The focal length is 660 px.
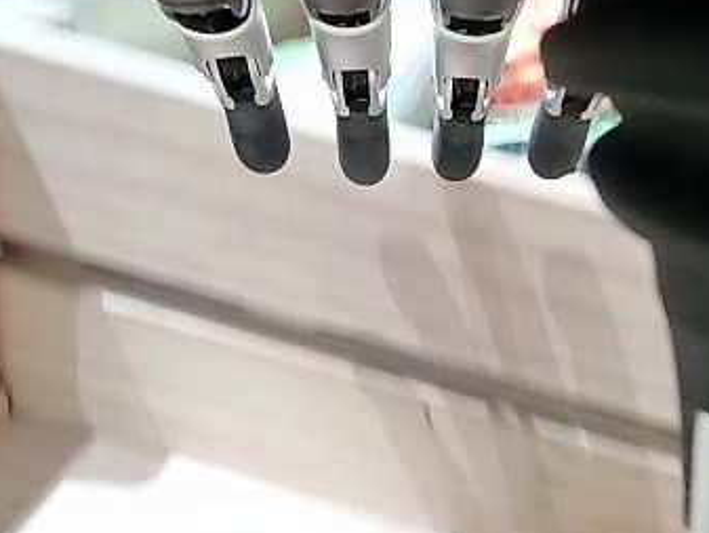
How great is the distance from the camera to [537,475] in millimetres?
241

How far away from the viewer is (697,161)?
5.8cm

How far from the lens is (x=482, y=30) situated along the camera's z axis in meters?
0.136

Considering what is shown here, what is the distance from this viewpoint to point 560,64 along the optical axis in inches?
2.64

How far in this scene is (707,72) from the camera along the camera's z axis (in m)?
0.050

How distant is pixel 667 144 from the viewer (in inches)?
2.33

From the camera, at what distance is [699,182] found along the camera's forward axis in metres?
0.058

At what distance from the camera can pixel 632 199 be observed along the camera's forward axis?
0.209 ft

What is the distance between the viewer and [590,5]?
58 mm
